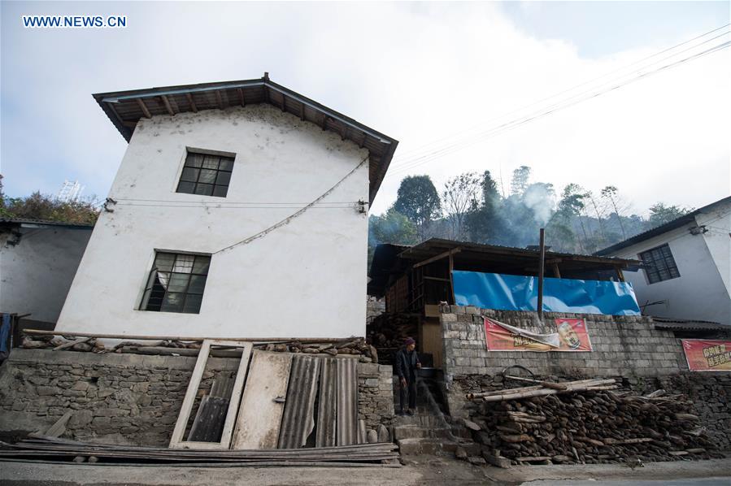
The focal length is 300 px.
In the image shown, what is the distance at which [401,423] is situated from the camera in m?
6.51

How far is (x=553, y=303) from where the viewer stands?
29.7ft

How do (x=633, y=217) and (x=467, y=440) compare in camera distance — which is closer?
(x=467, y=440)

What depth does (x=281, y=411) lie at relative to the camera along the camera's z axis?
19.7 ft

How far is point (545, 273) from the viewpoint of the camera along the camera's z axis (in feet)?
36.6

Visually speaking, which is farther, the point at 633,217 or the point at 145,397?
the point at 633,217

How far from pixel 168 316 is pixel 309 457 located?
4.61 metres

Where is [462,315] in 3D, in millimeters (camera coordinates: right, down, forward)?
(2535, 1907, 7883)

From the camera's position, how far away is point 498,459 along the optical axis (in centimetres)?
574

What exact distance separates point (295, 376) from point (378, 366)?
6.13 ft

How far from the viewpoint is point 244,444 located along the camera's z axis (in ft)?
18.2

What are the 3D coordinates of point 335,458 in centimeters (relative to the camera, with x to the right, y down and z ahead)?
(-52, 376, 525)

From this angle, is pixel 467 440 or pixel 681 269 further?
pixel 681 269

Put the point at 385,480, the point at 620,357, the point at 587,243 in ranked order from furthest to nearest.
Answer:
1. the point at 587,243
2. the point at 620,357
3. the point at 385,480

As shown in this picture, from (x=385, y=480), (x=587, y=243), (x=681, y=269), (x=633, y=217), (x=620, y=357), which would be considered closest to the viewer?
(x=385, y=480)

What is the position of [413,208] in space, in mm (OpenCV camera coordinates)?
(6468, -4659, 40562)

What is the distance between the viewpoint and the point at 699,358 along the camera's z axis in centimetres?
937

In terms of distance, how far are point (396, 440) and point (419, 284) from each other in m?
6.06

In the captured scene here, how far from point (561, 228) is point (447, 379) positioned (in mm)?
29907

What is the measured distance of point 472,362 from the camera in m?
7.56

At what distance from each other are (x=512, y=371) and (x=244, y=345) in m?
6.69

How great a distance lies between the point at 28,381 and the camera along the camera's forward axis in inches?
242

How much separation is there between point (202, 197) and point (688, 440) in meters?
13.8
